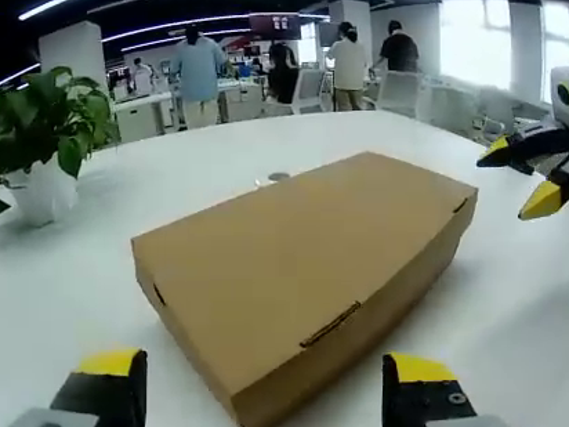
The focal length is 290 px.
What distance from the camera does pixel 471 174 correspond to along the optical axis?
53.1cm

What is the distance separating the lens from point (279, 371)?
0.384ft

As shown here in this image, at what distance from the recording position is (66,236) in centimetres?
38.4

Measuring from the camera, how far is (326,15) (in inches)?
211.92

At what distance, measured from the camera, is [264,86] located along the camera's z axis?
2.859m

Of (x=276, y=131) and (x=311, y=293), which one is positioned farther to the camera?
(x=276, y=131)

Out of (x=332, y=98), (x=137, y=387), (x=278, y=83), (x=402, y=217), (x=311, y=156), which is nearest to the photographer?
(x=137, y=387)

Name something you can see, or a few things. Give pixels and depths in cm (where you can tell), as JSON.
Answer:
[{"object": "round white table", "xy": [17, 303]}, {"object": "closed brown cardboard shoe box", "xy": [303, 268], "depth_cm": 17.0}, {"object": "potted green plant", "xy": [32, 151], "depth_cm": 33.3}]

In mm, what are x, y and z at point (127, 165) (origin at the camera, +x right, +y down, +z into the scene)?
(-415, -132, 687)

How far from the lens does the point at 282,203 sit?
0.793ft

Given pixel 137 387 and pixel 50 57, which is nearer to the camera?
pixel 137 387

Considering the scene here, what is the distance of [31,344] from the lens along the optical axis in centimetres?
19.5

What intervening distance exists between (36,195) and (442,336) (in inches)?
25.17

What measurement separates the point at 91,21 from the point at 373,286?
254.29 inches

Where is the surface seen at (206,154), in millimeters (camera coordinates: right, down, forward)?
(-193, -149, 698)

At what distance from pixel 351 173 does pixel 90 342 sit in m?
0.314

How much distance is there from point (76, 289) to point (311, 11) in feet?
23.165

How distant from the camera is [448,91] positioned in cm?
381.5
